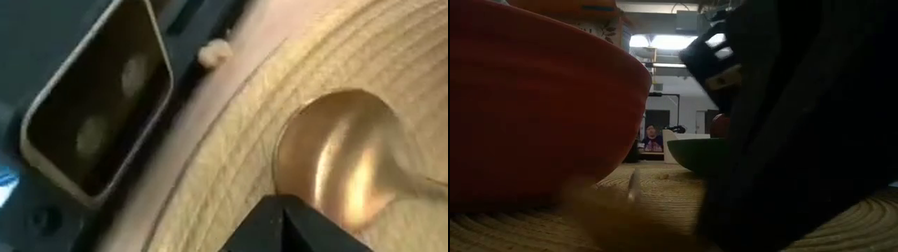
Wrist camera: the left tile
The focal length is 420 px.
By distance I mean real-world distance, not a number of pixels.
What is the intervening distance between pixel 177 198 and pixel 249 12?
7.6cm

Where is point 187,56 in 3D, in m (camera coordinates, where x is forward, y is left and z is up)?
(0.143, 0.012, 0.023)

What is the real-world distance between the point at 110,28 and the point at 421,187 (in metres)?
0.096

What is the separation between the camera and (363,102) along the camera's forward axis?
12.1 centimetres

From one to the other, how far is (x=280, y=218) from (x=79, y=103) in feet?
0.160

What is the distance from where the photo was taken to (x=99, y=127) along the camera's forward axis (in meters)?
0.098

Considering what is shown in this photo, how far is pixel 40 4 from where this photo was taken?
0.288 ft

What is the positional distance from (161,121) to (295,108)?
4.4cm

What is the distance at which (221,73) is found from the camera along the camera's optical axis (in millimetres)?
147

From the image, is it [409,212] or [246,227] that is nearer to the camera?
[246,227]

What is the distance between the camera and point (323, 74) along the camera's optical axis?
0.139 metres

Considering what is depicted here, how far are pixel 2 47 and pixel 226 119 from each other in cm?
6.8

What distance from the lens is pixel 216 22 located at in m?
0.149

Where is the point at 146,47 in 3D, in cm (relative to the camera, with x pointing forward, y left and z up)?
(10.3, 1.9, 1.9)

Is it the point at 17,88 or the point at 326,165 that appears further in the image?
the point at 326,165

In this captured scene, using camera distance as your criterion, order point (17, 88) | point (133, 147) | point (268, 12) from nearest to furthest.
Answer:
1. point (17, 88)
2. point (133, 147)
3. point (268, 12)

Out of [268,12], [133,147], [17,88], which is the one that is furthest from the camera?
[268,12]

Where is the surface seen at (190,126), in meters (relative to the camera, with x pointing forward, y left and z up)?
(0.138, 0.011, 0.000)

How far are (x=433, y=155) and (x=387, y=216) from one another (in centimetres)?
2.5

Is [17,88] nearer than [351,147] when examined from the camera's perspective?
Yes

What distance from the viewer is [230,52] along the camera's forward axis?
0.149 metres

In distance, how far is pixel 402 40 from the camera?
14.2cm

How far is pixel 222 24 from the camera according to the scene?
0.151 m
